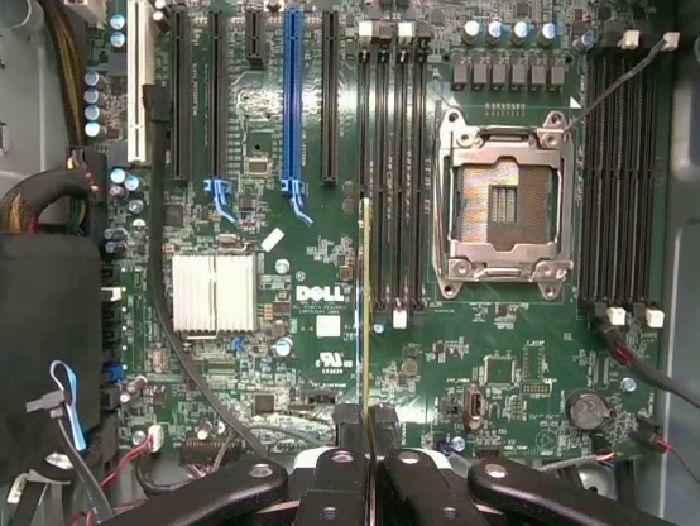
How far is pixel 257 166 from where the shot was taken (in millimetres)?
276

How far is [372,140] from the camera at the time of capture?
27.4 cm

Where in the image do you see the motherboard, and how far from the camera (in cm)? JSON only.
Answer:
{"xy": [315, 299], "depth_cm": 27.9}

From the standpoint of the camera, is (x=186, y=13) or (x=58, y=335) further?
(x=186, y=13)

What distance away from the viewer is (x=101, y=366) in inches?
10.00

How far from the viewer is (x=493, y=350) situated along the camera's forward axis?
0.282 meters

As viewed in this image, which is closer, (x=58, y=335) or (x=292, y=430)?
(x=58, y=335)

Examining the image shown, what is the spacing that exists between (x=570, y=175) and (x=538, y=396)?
4.93 inches

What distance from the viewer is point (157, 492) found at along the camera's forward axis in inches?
10.98

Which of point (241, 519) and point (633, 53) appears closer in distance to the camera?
point (241, 519)

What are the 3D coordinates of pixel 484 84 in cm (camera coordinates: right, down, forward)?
(7.3, -9.7, 27.2)

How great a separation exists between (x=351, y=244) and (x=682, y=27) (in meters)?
0.214

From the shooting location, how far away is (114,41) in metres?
0.266

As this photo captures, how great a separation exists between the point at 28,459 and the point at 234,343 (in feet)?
0.363

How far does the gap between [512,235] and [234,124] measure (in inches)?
6.52

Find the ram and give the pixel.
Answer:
(367, 306)

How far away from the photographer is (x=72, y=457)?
0.598ft

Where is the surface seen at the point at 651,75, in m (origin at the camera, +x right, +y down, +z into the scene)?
(0.165, -0.103, 0.275)

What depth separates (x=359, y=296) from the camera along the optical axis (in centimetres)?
27.9
